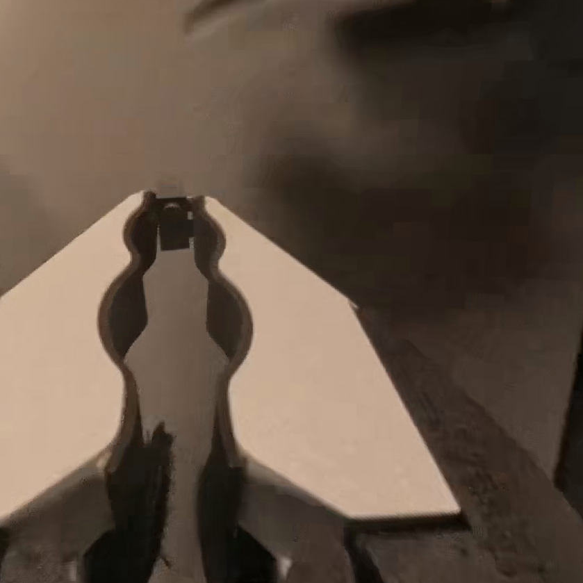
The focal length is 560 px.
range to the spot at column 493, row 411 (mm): 260
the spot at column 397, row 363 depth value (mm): 91
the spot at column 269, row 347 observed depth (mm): 89
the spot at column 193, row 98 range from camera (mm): 217
